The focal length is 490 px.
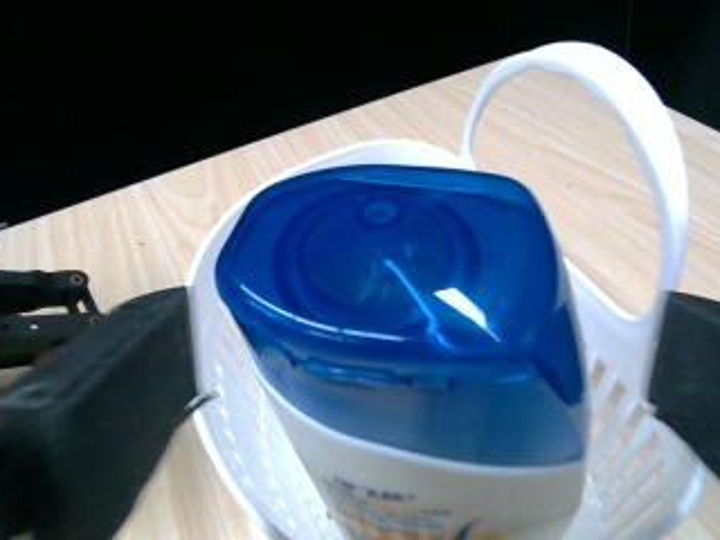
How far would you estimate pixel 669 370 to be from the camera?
8.2cm

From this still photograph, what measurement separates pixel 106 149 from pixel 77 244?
0.46 metres

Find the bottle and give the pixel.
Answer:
(415, 338)

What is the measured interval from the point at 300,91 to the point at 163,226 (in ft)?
1.86

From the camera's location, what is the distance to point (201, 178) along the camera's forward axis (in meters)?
0.38

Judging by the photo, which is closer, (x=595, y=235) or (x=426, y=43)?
(x=595, y=235)

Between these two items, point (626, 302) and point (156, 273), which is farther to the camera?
point (156, 273)

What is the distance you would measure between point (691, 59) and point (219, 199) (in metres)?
1.18

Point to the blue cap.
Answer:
(392, 271)

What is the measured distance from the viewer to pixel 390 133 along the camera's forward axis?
0.39m

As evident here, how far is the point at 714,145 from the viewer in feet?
1.11

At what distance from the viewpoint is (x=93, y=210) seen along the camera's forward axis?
1.190 ft

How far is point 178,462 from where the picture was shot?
225 millimetres

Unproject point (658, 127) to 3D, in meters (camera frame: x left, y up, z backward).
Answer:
(-0.063, 0.030, -0.101)

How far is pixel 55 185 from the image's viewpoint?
720 millimetres

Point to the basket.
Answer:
[595, 338]

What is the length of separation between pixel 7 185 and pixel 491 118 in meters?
0.66

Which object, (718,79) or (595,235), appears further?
(718,79)

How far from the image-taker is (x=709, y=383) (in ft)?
0.24

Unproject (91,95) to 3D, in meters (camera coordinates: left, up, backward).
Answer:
(0.369, 0.240, -0.677)
